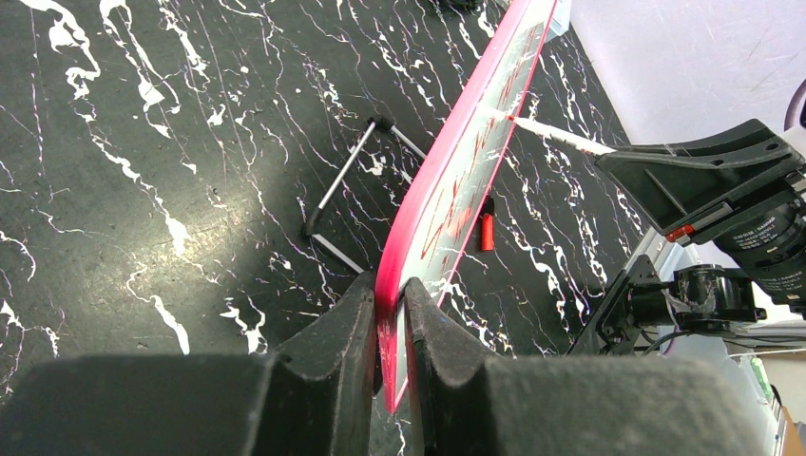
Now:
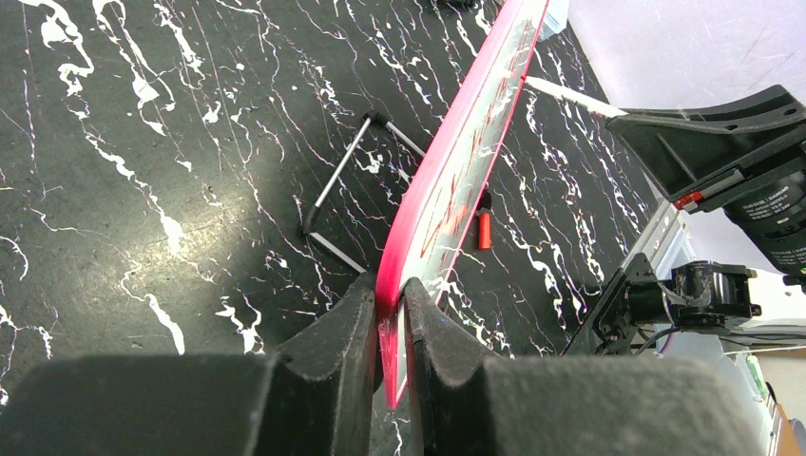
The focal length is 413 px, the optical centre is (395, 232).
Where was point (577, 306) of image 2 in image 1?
[580, 308]
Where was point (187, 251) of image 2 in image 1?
[192, 252]
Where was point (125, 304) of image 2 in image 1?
[131, 305]
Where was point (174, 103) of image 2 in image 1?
[179, 105]
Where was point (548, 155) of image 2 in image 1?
[551, 157]
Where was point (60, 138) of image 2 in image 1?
[67, 140]
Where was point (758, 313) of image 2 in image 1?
[764, 316]
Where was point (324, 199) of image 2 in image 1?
[327, 201]
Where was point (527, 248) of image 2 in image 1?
[529, 250]
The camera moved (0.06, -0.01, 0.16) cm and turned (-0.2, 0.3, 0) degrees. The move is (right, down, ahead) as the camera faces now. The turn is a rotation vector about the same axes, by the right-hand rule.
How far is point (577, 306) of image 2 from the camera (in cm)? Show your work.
Match in image 1: (580, 308)
Lens distortion: small
With the camera's turn undone = (580, 308) rotated by (0.2, -0.3, 0) degrees = (577, 306)
Shift in x = 577 - 577 = 0 px, too small to triangulate
Depth by eye ≈ 54.8 cm
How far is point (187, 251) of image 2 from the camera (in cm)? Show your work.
Match in image 1: (192, 252)
Lens distortion: small
With the camera's turn undone = (192, 252) rotated by (0.2, -0.3, 0) degrees = (189, 251)
Shift in x = 189 - 187 = 2 px, too small to triangulate
Depth by eye ≈ 29.8 cm
